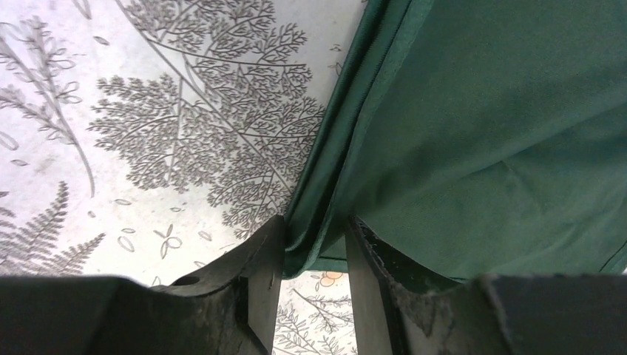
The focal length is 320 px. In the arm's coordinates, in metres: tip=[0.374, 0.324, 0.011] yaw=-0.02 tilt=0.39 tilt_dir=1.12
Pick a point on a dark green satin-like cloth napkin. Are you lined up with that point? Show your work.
Dark green satin-like cloth napkin: pixel (469, 153)
Where the gripper would land: (314, 220)
Error right in the picture ≈ 0.071 m
Error up in the picture ≈ 0.028 m
Picture right, in the arm's axes = (cos(yaw), sin(yaw)) = (cos(-0.02), sin(-0.02)) = (1.000, -0.020)
Picture up, in the arm's axes = (-sin(yaw), cos(yaw)) = (0.020, 1.000)
Move = error right × picture right + error up × picture up = 0.071 × (1.000, -0.020) + 0.028 × (0.020, 1.000) = (0.072, 0.027) m
Target = tip + move = (0.374, 0.324) + (0.072, 0.027) = (0.446, 0.351) m
Length of the move = √(0.072² + 0.027²) = 0.077 m
Lined up (within 0.02 m)? 0.077 ≥ 0.02, so no
